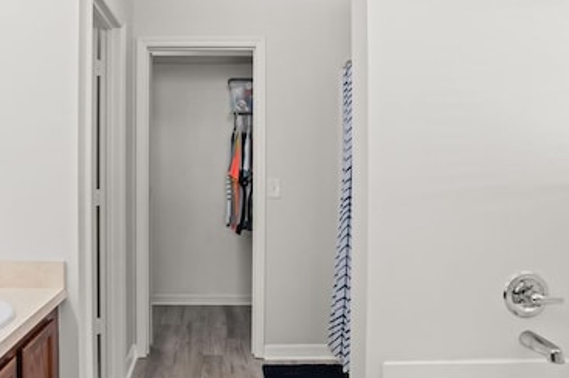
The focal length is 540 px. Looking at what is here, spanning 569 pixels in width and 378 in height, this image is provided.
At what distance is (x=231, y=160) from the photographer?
4.53 m

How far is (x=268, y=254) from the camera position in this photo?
353cm

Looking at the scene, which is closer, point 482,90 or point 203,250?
point 482,90

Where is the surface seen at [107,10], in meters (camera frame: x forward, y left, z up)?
(2.54, 0.86, 0.88)

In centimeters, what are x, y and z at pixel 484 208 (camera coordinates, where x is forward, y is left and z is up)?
(207, -71, -7)

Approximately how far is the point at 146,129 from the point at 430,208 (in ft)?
6.56

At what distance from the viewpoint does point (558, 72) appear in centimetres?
208

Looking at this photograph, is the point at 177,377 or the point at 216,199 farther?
the point at 216,199

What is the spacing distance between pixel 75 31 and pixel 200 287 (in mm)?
3267

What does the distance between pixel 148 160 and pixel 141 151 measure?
73mm

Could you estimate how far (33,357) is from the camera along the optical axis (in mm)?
1704

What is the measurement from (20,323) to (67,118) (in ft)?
2.56

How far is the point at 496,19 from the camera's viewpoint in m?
2.04

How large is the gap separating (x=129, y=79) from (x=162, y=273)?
6.94ft

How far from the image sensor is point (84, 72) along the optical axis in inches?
79.6

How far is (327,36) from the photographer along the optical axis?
11.7ft

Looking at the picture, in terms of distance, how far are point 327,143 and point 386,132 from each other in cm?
159

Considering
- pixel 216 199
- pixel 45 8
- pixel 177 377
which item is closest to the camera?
pixel 45 8

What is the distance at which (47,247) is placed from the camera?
197 centimetres

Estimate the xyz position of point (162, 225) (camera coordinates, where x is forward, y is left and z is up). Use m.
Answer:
(4.76, 1.10, -0.32)

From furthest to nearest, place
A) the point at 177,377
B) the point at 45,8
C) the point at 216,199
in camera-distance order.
1. the point at 216,199
2. the point at 177,377
3. the point at 45,8

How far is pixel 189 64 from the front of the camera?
15.3ft

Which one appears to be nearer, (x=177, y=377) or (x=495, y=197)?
(x=495, y=197)
